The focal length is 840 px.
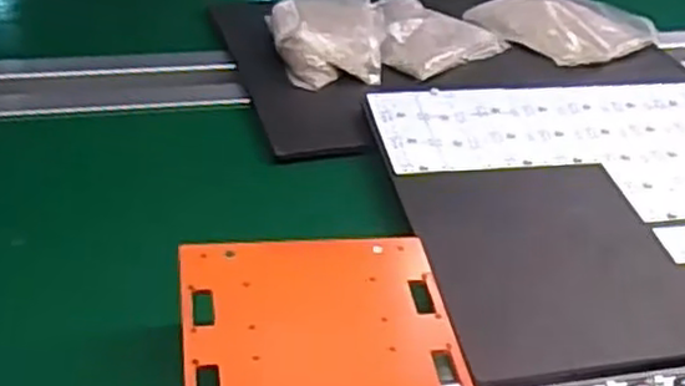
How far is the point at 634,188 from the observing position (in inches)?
27.92

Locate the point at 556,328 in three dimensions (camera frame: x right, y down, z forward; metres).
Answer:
(0.154, 0.098, 0.600)

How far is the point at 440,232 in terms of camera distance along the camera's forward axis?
0.655 metres

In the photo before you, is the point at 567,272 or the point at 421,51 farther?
the point at 421,51

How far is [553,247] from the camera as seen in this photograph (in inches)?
25.61

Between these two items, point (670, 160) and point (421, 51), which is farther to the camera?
point (421, 51)

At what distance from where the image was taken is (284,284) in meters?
0.527

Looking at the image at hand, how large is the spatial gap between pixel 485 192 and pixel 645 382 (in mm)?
225

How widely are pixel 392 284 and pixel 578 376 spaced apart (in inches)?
5.99

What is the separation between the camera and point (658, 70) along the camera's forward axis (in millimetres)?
941

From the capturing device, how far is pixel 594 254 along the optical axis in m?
0.645

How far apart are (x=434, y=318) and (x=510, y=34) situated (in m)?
0.530

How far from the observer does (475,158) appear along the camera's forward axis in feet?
2.438

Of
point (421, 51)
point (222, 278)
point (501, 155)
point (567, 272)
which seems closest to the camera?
point (222, 278)

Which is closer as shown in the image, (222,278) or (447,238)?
(222,278)

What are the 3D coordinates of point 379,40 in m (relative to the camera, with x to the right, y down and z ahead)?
(0.039, -0.160, 0.892)

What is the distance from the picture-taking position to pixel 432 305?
1.727 feet

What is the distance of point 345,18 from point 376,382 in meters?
0.524

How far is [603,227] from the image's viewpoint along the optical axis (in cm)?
66.4

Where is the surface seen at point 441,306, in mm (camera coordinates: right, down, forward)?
(63, 72, 527)

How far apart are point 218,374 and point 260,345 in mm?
31

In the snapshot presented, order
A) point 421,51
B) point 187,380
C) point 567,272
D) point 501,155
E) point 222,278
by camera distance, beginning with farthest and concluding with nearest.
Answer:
point 421,51 > point 501,155 > point 567,272 > point 222,278 > point 187,380

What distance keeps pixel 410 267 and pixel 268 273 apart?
92 mm
